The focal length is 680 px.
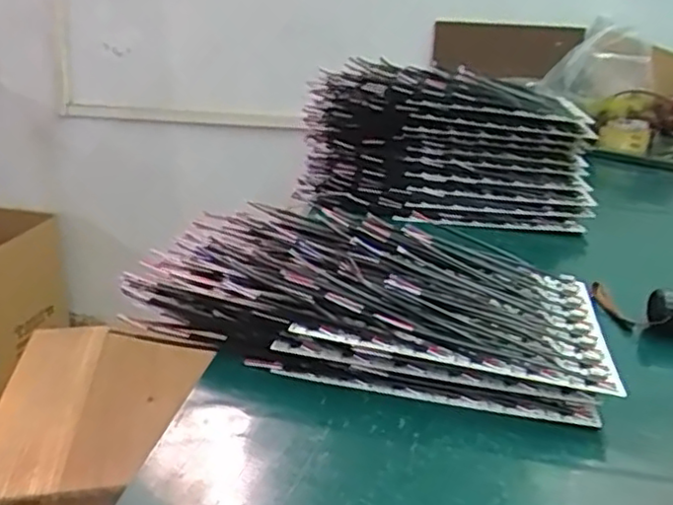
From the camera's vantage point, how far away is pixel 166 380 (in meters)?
0.850

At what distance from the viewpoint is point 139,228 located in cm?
162.5

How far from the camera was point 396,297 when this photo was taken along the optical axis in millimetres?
530

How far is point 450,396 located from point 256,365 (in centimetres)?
14.6

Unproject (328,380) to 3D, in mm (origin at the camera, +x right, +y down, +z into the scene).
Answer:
(-6, 94, 501)

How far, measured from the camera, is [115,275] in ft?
5.387

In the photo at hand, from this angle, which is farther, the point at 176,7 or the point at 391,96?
the point at 176,7

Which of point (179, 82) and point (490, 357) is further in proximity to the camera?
point (179, 82)

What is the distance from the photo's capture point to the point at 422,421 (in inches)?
18.42

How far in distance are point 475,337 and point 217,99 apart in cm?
107.7

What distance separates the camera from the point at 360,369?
495mm

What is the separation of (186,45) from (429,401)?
114.9cm

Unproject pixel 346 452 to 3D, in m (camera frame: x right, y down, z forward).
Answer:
(0.007, 0.126, 0.429)

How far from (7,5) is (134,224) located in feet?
1.815

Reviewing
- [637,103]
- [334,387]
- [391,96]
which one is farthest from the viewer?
[637,103]

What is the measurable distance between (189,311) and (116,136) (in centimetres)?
115.1

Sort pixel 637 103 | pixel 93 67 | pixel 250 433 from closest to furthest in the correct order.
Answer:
pixel 250 433
pixel 637 103
pixel 93 67

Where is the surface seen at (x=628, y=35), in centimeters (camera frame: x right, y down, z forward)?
(44.9, -33.5, 104.6)

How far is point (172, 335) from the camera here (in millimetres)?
549

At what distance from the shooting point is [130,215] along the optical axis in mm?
1621

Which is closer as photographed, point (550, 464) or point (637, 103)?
point (550, 464)

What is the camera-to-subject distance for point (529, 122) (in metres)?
0.811

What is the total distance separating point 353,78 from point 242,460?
2.033 ft
